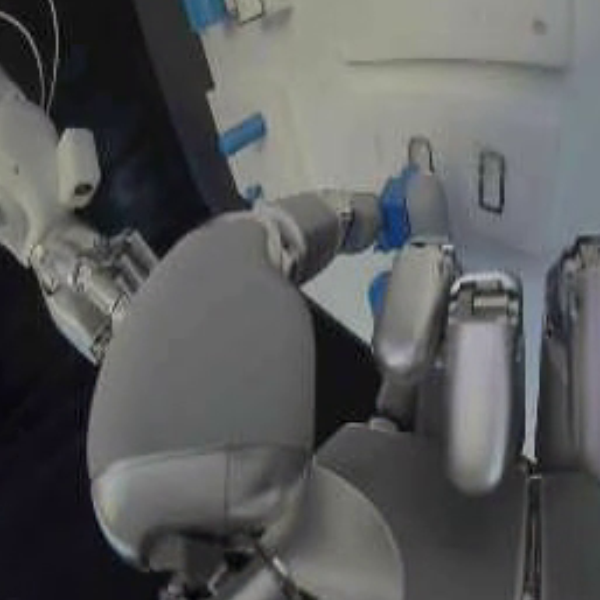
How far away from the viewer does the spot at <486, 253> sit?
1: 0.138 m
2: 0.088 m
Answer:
1: 0.138 m
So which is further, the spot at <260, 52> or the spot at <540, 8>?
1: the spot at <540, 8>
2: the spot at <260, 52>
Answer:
2: the spot at <260, 52>
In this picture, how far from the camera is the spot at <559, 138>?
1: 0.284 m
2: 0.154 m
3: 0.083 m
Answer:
3: 0.083 m
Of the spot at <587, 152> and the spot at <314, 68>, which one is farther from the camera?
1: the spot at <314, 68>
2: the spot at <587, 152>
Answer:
1: the spot at <314, 68>
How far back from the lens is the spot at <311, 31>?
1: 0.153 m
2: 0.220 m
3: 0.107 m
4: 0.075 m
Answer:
1: 0.153 m
